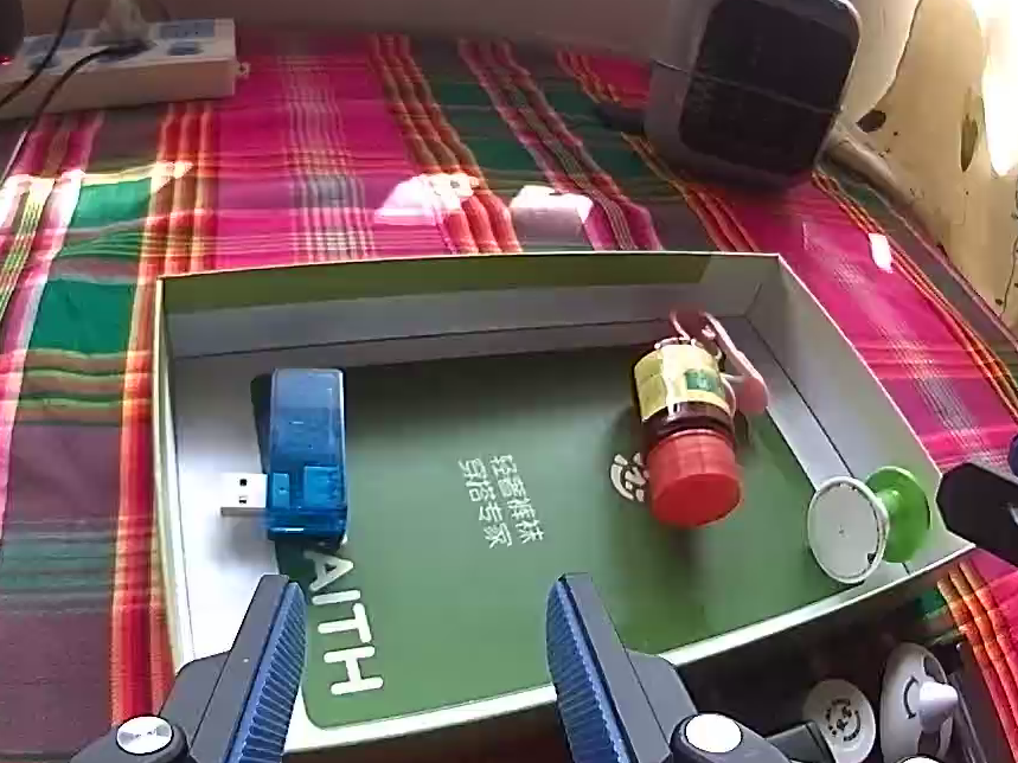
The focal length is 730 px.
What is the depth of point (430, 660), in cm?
17.7
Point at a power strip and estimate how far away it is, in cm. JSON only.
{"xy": [161, 79], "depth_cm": 35.7}
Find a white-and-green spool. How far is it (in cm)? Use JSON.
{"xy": [868, 526], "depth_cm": 19.1}
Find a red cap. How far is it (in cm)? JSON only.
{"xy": [695, 482], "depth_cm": 19.5}
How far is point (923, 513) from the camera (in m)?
0.20
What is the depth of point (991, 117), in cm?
42.9
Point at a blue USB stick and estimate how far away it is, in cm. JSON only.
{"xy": [305, 449], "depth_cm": 19.7}
